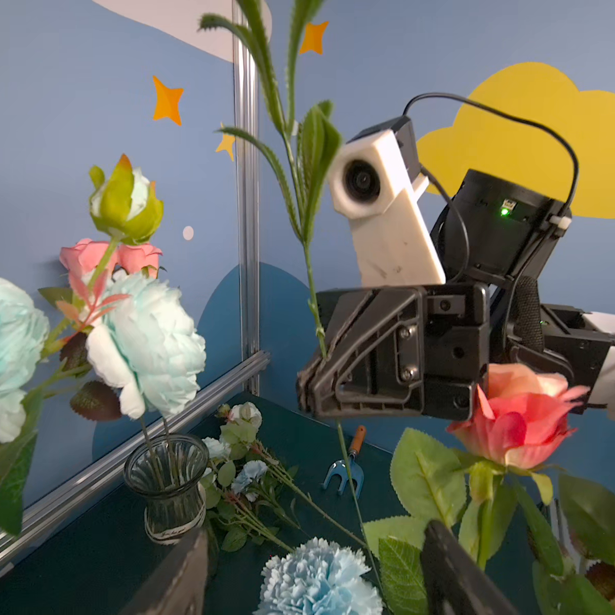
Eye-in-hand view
(1) Which way should the gripper drift, left or right, to steer clear of the vase?
(A) left
(B) right
Solution: B
(2) If a hand at the photo's centre retreats from the vase, does it go left or right?
(A) right
(B) left
Solution: A
